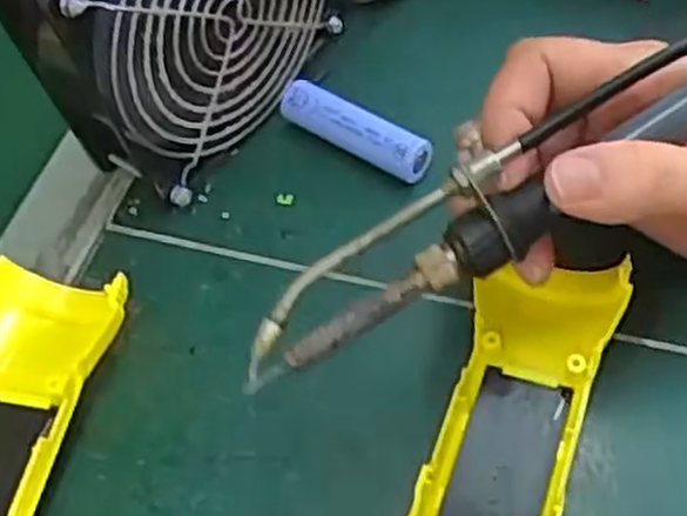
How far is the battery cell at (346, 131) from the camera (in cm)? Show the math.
Opposite edges: (282, 95), (429, 167)
Real size ≈ 6.6 cm
Size in the image = √((429 - 282)² + (167 - 95)²) = 164 px
Focal length ≈ 890 px
Distance from the camera = focal length · real size / size in the image = 890 · 6.6 / 164 = 35.8 cm
